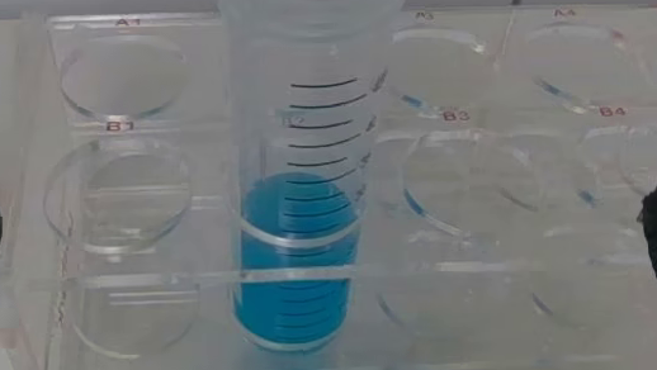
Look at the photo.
the blue tube at (298, 199) distance from viewpoint - 16.0cm
pixel (175, 216) depth (from camera) - 22.3cm
less depth (pixel (346, 152) vs pixel (146, 1)) - Pixel (346, 152)
farther object (pixel (292, 193) | pixel (162, 261)) - Pixel (162, 261)
camera depth of pixel (623, 322) - 24.6cm
viewer distance to pixel (614, 178) - 26.6cm
pixel (614, 178) to the blue tube at (298, 199) dist - 14.2cm
